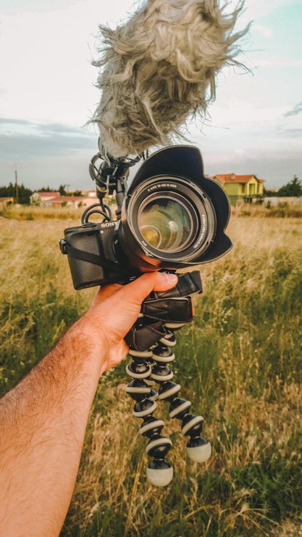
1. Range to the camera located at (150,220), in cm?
The camera is 43.9 centimetres from the camera located at (150,220).
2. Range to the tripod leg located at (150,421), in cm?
The camera is 45.4 centimetres from the tripod leg located at (150,421).
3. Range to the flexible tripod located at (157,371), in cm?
The camera is 47.4 centimetres from the flexible tripod located at (157,371).
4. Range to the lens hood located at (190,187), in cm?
The camera is 44.0 centimetres from the lens hood located at (190,187).
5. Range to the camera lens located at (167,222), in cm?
The camera is 44.7 centimetres from the camera lens located at (167,222).
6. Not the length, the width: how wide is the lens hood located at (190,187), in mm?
About 107 millimetres.
